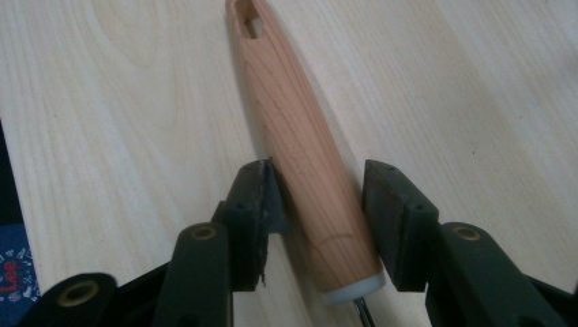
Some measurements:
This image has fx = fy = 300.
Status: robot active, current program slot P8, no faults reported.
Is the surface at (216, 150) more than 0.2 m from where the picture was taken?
no
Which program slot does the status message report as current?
P8
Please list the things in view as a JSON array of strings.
["wood-grain handle", "black gripper fingers", "light wood-grain table", "blue patterned item with red lettering"]
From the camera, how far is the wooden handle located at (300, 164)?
approximately 0.087 m
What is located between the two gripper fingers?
A wood-grain handle
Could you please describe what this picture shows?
A black two-fingered gripper is positioned around a wood-grain utensil handle lying on a light wood-grain tabletop.
